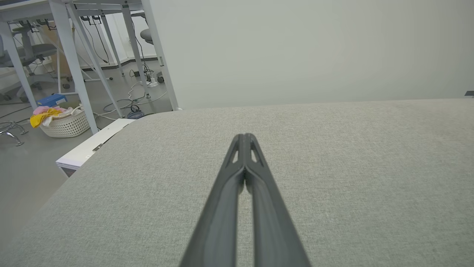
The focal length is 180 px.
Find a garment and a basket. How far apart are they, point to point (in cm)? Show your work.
Garment: pixel (37, 119), depth ≈ 102.1 cm
Basket: pixel (68, 126), depth ≈ 108.8 cm
Gap in the image plane ≈ 15.1 cm
Depth gap = 108.8 − 102.1 = 6.7 cm
Distance = √(gap in the image plane² + depth gap²) = √(15.1² + 6.7²) = 16.5 cm
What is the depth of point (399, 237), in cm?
18.3
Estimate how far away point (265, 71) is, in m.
0.662
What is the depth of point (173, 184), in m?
0.271
